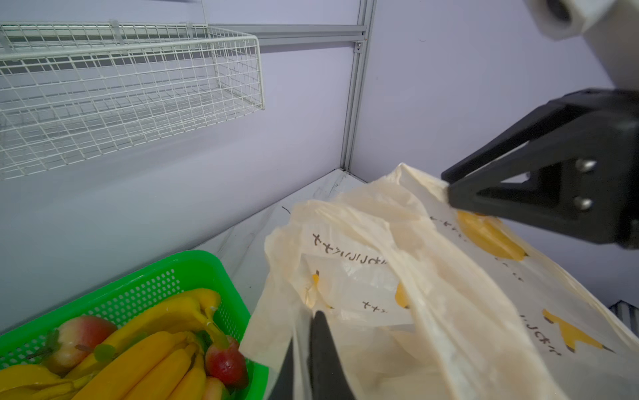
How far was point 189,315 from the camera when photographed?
13.42 inches

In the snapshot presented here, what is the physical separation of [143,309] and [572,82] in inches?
33.05

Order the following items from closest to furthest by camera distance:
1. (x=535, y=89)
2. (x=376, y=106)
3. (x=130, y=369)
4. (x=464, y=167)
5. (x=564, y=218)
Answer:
(x=564, y=218) → (x=464, y=167) → (x=130, y=369) → (x=535, y=89) → (x=376, y=106)

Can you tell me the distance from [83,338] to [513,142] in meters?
0.507

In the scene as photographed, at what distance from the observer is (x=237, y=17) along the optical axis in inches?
15.42

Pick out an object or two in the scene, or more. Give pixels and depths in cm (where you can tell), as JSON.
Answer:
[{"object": "plastic bag", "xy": [432, 277]}, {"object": "fake fruits", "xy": [155, 339], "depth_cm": 26.9}, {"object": "green basket", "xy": [155, 277], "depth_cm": 37.3}]

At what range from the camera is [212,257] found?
0.390 m

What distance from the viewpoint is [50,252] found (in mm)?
357

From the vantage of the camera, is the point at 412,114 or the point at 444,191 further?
the point at 412,114

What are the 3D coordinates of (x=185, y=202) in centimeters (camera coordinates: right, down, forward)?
(-27.4, 1.2, 48.1)

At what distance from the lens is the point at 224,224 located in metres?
0.578

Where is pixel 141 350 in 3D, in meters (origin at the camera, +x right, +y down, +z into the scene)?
(-0.195, 0.162, 0.253)

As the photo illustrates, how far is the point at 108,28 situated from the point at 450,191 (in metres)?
0.427

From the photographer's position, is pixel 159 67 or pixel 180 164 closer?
pixel 159 67

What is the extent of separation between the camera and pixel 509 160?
0.131m

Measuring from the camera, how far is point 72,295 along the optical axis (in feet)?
1.321

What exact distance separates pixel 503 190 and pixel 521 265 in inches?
1.82

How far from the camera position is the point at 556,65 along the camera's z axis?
41.0 cm
